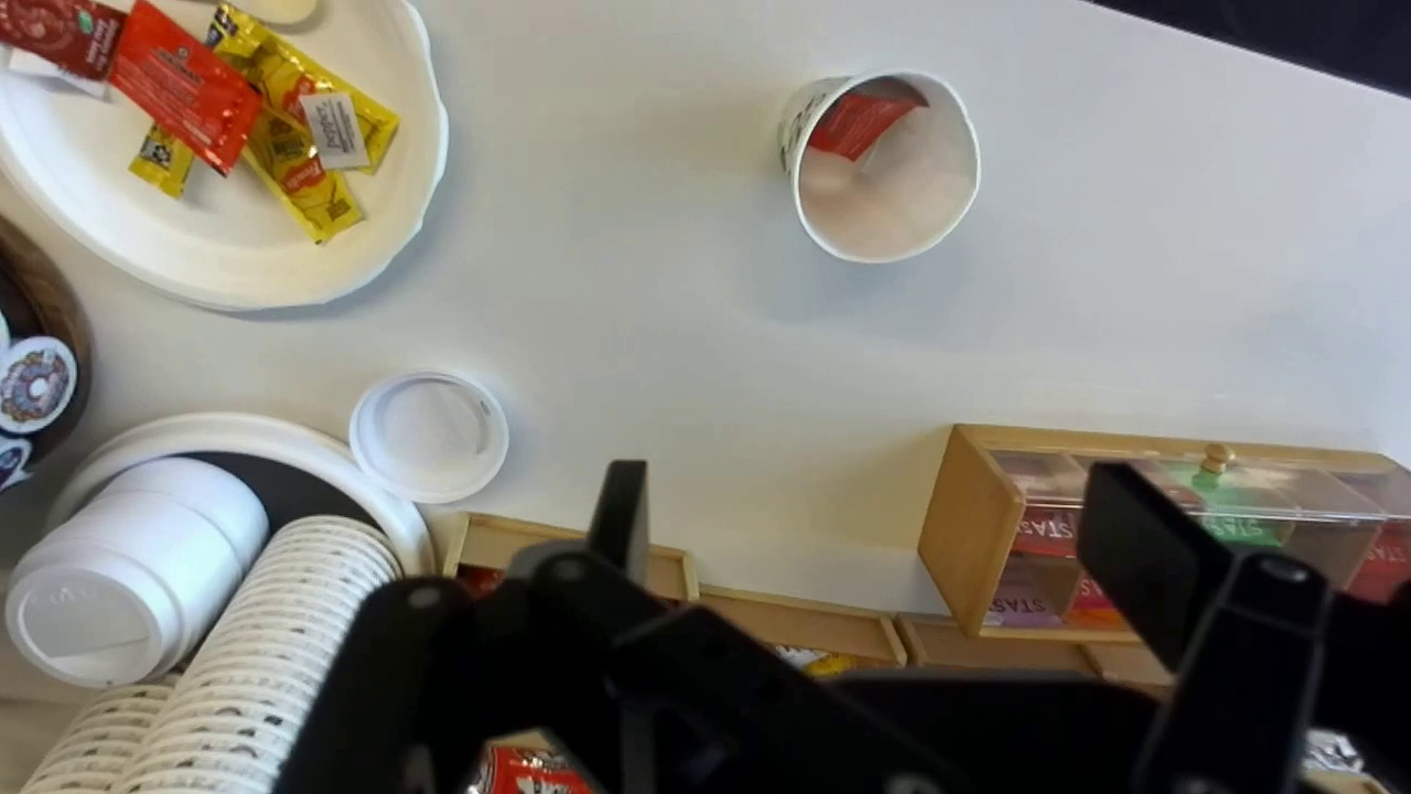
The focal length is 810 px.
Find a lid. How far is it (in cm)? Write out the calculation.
Location: (429, 436)
Edge pixels: (355, 406), (502, 465)
Apparent size = sqrt((502 - 355)^2 + (465 - 406)^2) = 158 px
Real size ≈ 9.3 cm
Depth = focal length * real size / apparent size = 810 * 9.3 / 158 = 47.7 cm
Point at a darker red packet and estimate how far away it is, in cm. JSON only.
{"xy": [61, 35], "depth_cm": 38.5}
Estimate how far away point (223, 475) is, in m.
0.480
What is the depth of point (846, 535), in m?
0.592
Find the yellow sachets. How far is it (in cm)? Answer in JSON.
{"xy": [314, 84], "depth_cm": 41.4}
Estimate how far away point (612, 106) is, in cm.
44.4
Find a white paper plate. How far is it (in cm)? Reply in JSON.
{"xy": [221, 265], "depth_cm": 44.7}
